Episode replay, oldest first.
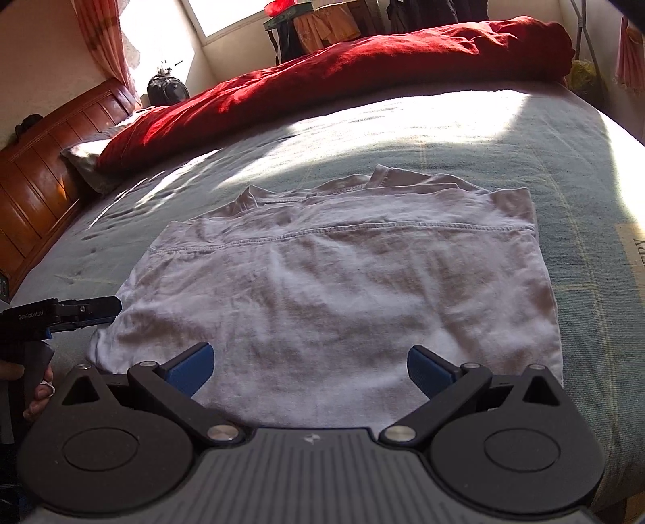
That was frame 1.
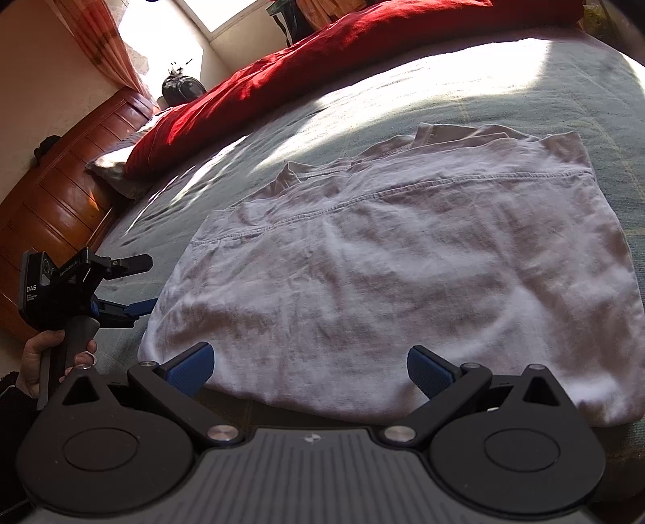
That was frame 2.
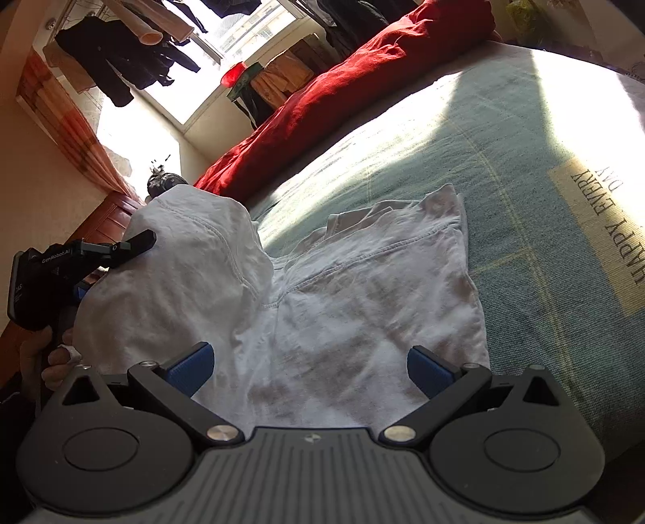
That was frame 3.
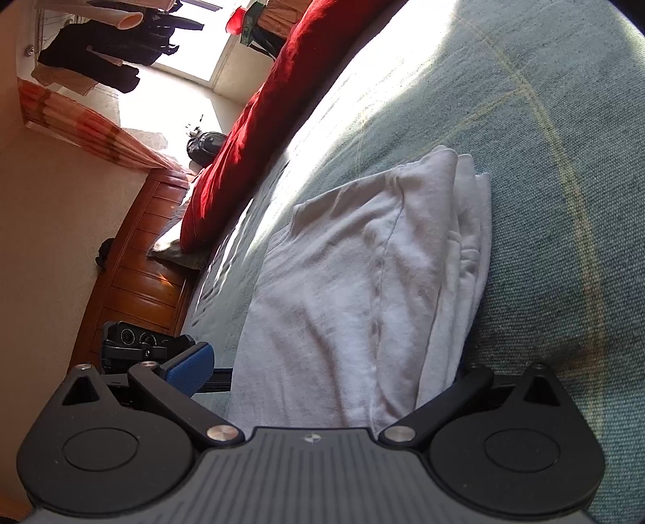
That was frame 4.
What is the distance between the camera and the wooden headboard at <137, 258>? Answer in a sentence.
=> The distance between the lens and the wooden headboard at <137, 258> is 58.9 inches.
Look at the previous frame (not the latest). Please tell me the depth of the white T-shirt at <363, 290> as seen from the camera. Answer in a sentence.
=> The distance between the lens and the white T-shirt at <363, 290> is 10.9 inches.
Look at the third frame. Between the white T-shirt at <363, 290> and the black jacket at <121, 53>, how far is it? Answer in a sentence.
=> As the crow flies, the black jacket at <121, 53> to the white T-shirt at <363, 290> is 96.4 inches.
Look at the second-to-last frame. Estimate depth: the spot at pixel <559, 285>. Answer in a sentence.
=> The z-distance from the camera to the spot at pixel <559, 285> is 6.2 inches.
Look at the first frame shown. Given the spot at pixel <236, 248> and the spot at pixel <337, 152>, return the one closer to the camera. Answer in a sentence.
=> Weighing the spot at pixel <236, 248> against the spot at pixel <337, 152> for camera distance, the nearer is the spot at pixel <236, 248>.
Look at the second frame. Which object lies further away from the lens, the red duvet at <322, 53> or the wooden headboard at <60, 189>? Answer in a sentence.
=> Comparing how far the red duvet at <322, 53> and the wooden headboard at <60, 189> are from the camera, the farther is the wooden headboard.
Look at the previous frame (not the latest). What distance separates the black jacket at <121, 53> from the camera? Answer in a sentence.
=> In camera coordinates, the black jacket at <121, 53> has a depth of 54.5 inches.
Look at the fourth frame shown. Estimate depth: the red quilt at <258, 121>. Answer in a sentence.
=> The camera depth at the red quilt at <258, 121> is 28.3 inches.
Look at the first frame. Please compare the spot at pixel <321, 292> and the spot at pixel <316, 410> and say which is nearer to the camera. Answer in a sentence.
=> Of the spot at pixel <321, 292> and the spot at pixel <316, 410>, the one in front from the camera's view is the spot at pixel <316, 410>.
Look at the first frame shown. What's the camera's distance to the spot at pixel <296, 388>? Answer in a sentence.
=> Along the camera's viewing axis, the spot at pixel <296, 388> is 7.4 inches out.
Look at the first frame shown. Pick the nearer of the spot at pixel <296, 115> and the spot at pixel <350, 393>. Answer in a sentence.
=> Comparing the spot at pixel <296, 115> and the spot at pixel <350, 393>, the smaller distance from the camera belongs to the spot at pixel <350, 393>.
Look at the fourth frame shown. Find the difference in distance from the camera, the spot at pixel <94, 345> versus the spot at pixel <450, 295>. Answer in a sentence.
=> Depth-wise, the spot at pixel <94, 345> exceeds the spot at pixel <450, 295> by 44.1 inches.
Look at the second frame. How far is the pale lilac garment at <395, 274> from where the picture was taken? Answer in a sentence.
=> The range from the camera to the pale lilac garment at <395, 274> is 7.7 inches.
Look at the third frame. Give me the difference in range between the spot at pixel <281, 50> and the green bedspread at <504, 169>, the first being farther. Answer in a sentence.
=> Behind the green bedspread at <504, 169>, at a greater camera distance, sits the spot at pixel <281, 50>, by 65.1 inches.
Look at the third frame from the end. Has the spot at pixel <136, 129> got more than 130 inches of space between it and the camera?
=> no
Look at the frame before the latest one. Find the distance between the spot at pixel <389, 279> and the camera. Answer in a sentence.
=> In camera coordinates, the spot at pixel <389, 279> has a depth of 10.4 inches.
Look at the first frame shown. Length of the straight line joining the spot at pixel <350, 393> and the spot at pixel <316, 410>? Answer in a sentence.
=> The straight-line distance between the spot at pixel <350, 393> and the spot at pixel <316, 410> is 0.9 inches.
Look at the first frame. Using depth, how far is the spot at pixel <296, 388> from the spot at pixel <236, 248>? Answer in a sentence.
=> The 3D distance between the spot at pixel <296, 388> and the spot at pixel <236, 248> comes to 7.2 inches.
